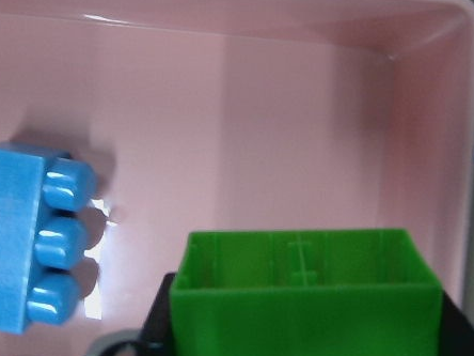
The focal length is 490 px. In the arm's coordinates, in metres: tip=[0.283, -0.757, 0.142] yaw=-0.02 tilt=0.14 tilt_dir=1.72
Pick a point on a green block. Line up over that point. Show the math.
Green block: pixel (306, 302)
Spot straight below the gripper: (297, 296)
Error right in the image ~ 0.000 m
Error up in the image ~ 0.012 m
Image right, in the arm's axes = (cos(yaw), sin(yaw)) = (cos(-0.02), sin(-0.02)) = (1.000, -0.020)
Image up, in the arm's axes = (-sin(yaw), cos(yaw)) = (0.020, 1.000)
Move = error right * image right + error up * image up = 0.000 * (1.000, -0.020) + 0.012 * (0.020, 1.000) = (0.000, 0.012) m
Goal = tip + move = (0.283, -0.757) + (0.000, 0.012) = (0.283, -0.745) m
Length of the move = sqrt(0.000**2 + 0.012**2) = 0.012 m
Lined up to begin with (within 0.02 m)? 0.012 < 0.02, so yes
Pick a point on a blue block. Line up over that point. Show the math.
Blue block: pixel (28, 253)
Spot straight below the gripper: (297, 296)
Error right in the image ~ -0.141 m
Error up in the image ~ -0.010 m (measured parallel to the ground, though from here the point appears above the landing spot)
Image right, in the arm's axes = (cos(yaw), sin(yaw)) = (cos(-0.02), sin(-0.02)) = (1.000, -0.020)
Image up, in the arm's axes = (-sin(yaw), cos(yaw)) = (0.020, 1.000)
Move = error right * image right + error up * image up = -0.141 * (1.000, -0.020) + (-0.010) * (0.020, 1.000) = (-0.141, -0.007) m
Goal = tip + move = (0.283, -0.757) + (-0.141, -0.007) = (0.142, -0.764) m
Length of the move = sqrt((-0.141)**2 + (-0.007)**2) = 0.141 m
Lined up to begin with (within 0.02 m)? 0.141 >= 0.02, so no
